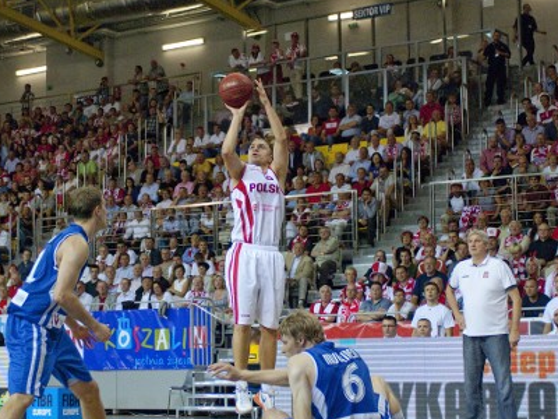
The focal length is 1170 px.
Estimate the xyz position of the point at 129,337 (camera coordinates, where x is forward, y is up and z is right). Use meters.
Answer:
(17.03, -1.87, -2.20)

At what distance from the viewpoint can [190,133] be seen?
88.4ft

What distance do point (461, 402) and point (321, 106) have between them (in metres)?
12.9

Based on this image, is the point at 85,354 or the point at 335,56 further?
the point at 335,56

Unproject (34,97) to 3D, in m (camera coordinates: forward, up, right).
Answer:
(32.69, 3.17, -6.89)

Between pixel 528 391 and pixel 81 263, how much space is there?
6.43m

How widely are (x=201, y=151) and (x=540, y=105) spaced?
704 centimetres

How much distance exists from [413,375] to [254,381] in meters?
6.50

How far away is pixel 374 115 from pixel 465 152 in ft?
8.36

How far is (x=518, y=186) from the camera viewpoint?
18.1 meters

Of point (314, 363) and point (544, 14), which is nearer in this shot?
point (314, 363)

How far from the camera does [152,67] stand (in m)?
29.7

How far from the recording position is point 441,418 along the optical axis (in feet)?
40.2

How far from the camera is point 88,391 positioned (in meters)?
7.58

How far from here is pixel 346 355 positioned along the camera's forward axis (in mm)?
6440

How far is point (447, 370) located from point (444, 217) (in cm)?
614

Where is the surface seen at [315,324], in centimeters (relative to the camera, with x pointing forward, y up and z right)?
(636, -63, 20)

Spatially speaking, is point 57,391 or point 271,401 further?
point 57,391

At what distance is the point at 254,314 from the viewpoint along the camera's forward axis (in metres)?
7.92

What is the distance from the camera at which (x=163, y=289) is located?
18.3 meters

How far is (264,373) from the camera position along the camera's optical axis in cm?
629

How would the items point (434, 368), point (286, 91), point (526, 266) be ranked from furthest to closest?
point (286, 91) → point (526, 266) → point (434, 368)

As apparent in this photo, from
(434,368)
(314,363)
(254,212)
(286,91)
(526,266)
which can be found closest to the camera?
(314,363)
